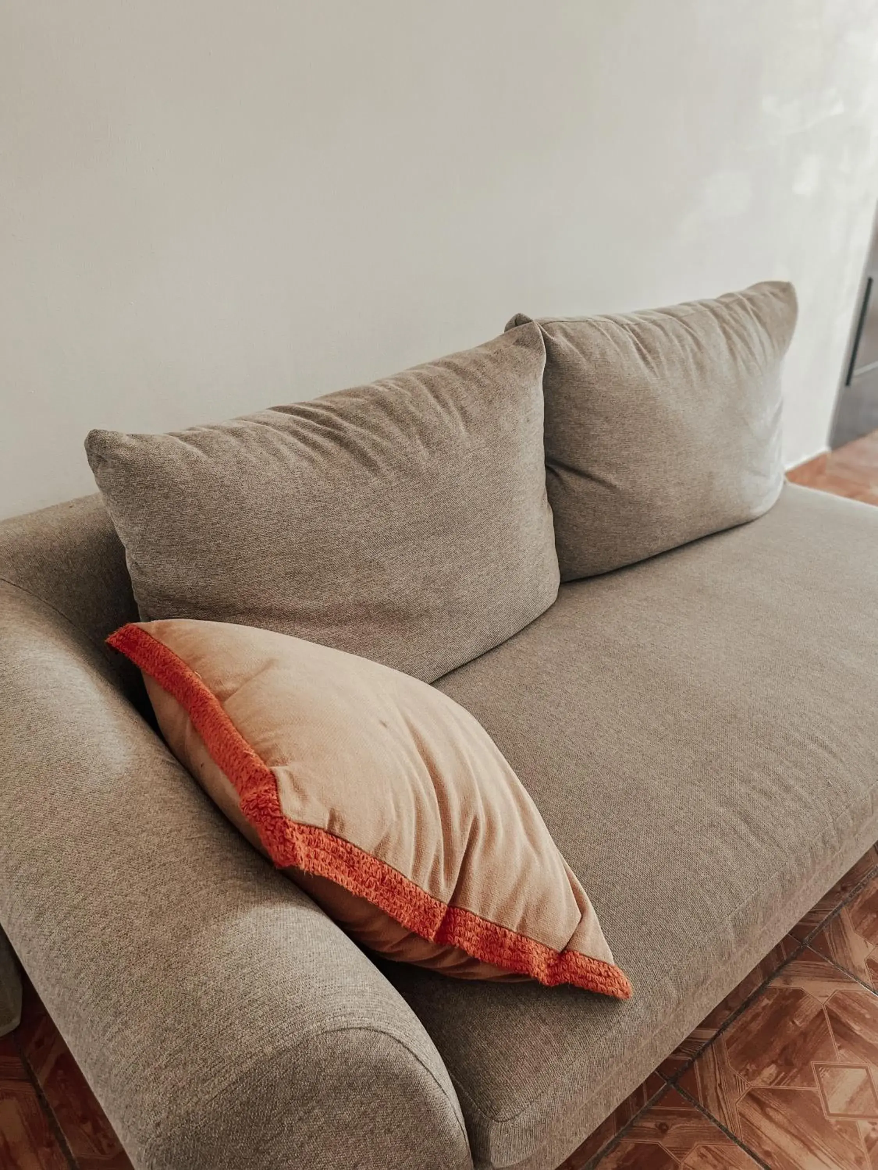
Query: Tell me how much more distant the sofa back cushion at <352, 513> is than the peach throw pillow at <375, 803>.
Result: 0.37 m
Query: Of the spot at pixel <506, 682> and the spot at pixel <727, 380>, which sits deeper in the scene?
Result: the spot at pixel <727, 380>
Query: I'd like to know the distance between the sofa back cushion at <352, 513> and the spot at pixel <320, 222>.
Result: 0.55 m
